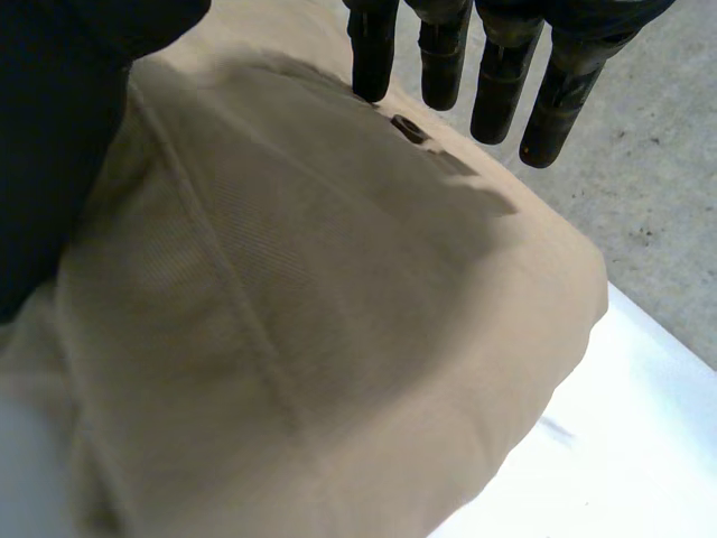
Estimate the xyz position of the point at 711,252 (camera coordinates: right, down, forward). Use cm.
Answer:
(43.8, -1.6, 53.6)

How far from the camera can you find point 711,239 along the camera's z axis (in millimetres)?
535

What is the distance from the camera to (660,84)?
552mm

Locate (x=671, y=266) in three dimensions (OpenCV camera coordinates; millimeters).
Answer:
(406, 1, 559)

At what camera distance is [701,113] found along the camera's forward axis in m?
0.532

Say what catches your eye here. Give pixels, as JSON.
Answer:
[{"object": "tan garment", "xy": [315, 315]}]

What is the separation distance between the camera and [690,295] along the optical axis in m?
0.551

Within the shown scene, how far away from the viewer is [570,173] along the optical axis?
61.8 centimetres

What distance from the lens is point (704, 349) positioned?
0.547m

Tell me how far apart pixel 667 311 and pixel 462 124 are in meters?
0.390

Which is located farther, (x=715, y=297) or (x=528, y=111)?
(x=528, y=111)

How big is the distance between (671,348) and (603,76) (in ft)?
1.181

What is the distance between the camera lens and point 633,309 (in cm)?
52.4

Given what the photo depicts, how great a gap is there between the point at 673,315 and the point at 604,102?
0.965 feet

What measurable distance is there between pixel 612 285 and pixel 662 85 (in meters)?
0.259

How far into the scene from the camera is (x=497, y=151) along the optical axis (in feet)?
2.204

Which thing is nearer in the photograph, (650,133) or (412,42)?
(650,133)
